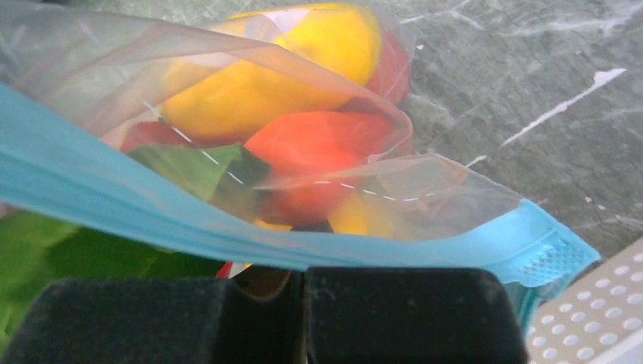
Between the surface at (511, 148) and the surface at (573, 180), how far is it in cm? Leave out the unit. 5.1
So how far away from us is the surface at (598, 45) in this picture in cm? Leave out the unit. 24.2
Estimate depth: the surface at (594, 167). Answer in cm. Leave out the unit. 24.5
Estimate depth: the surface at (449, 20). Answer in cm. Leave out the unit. 25.9
